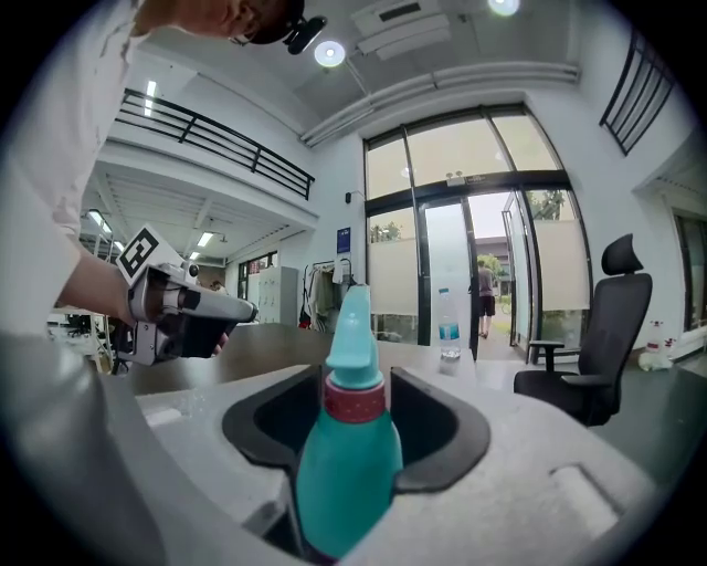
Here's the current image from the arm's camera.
### Judge whether the spot at (x=338, y=209) lies more than 1.3 m away from the camera. Write 1 for yes and 0 for no.
1

### what's the real distance the spot at (x=274, y=248) to the spot at (x=333, y=327)
Reply in plain English.
Approximately 2.84 m.

### Going by depth from the camera, is the spot at (x=274, y=248) the nearer one relative to the spot at (x=333, y=327)? Write 1 for yes and 0 for no.
0

### How far from the camera would you say the spot at (x=377, y=175) is? Reply in plain English.
Around 2.88 m.

### Estimate, in the real 3D scene, the distance from the spot at (x=315, y=239) to the spot at (x=338, y=209). Reply in plain English.
Roughly 0.74 m.

